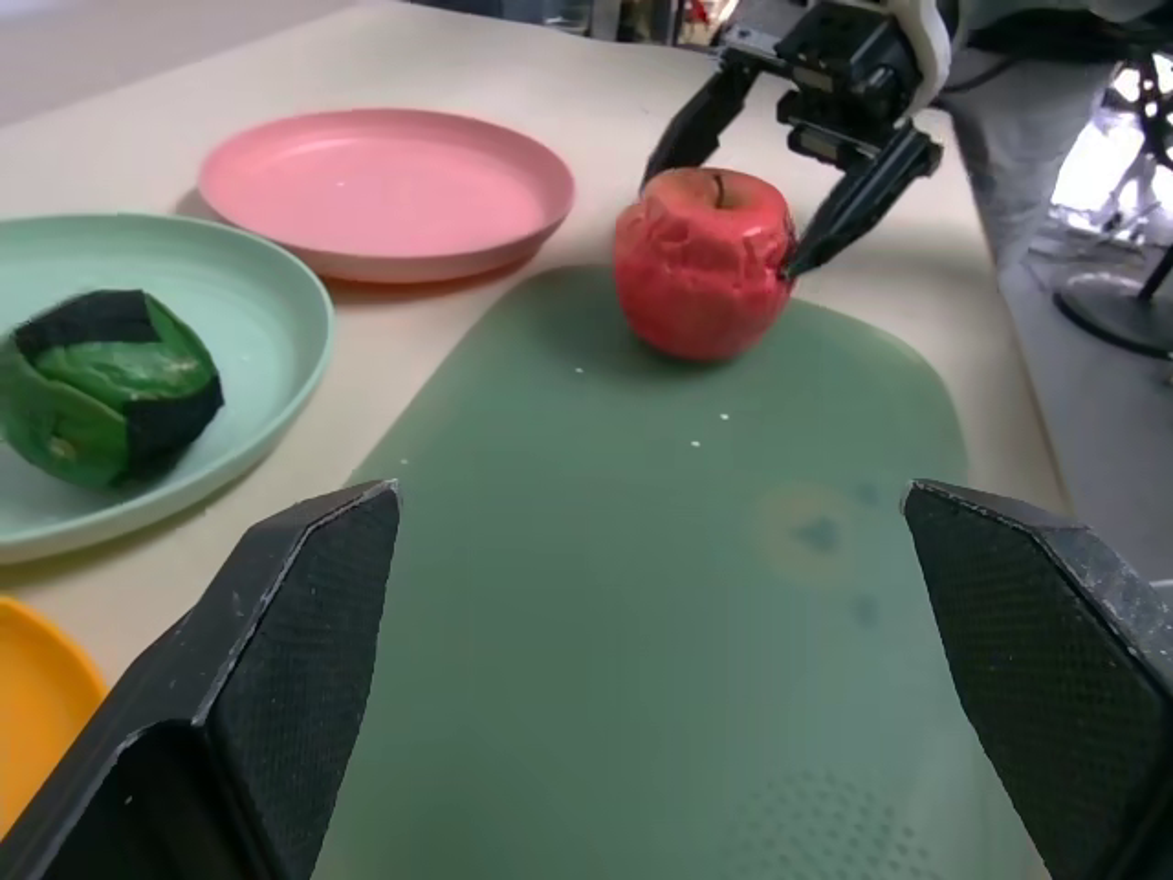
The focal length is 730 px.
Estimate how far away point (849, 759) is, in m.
0.184
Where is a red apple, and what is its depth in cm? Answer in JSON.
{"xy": [702, 246], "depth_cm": 26.4}
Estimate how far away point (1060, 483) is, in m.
0.279
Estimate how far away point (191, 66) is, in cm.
55.5
